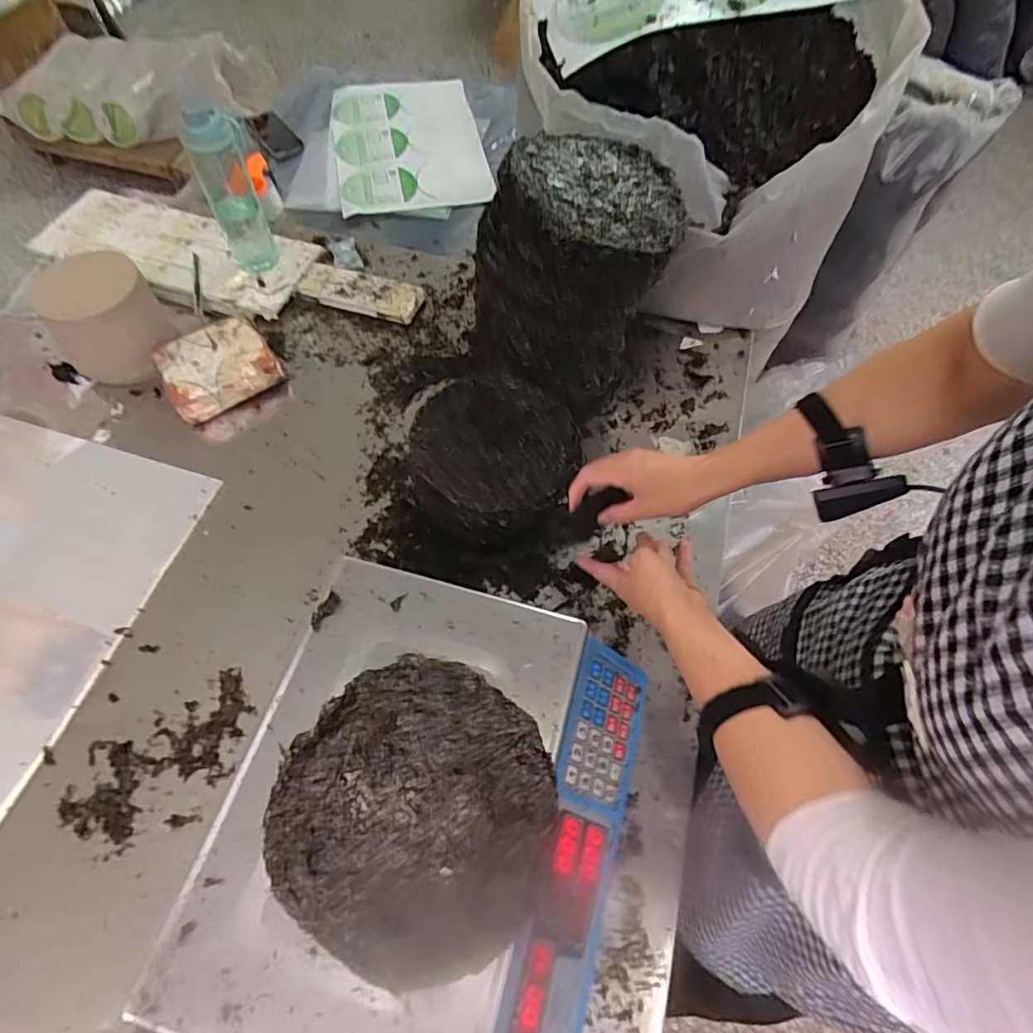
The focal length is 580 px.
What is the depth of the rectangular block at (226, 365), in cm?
83.2
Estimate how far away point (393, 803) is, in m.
0.397
